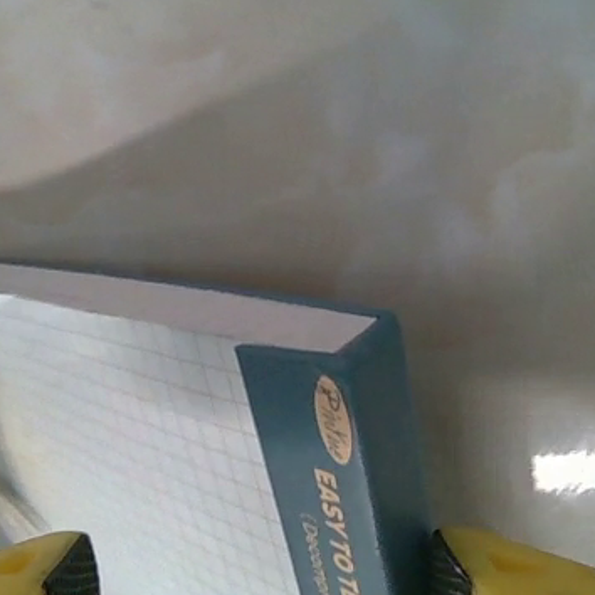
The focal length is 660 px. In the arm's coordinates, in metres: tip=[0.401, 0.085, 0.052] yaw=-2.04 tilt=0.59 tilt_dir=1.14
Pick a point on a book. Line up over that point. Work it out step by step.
Book: at (226, 437)
Spot straight below the gripper: (286, 530)
Offset right in the picture ≈ -0.012 m
Offset up in the picture ≈ 0.011 m
Picture right, in the arm's axes = (cos(yaw), sin(yaw)) = (cos(-2.04), sin(-2.04)) = (-0.452, -0.892)
Picture up, in the arm's axes = (-sin(yaw), cos(yaw)) = (0.892, -0.452)
Move = offset right × picture right + offset up × picture up = -0.012 × (-0.452, -0.892) + 0.011 × (0.892, -0.452) = (0.015, 0.006) m
Target = tip + move = (0.401, 0.085) + (0.015, 0.006) = (0.416, 0.091) m
Length of the move = √(0.015² + 0.006²) = 0.016 m
Lined up before moving (within 0.02 m)? 0.016 < 0.02, so yes
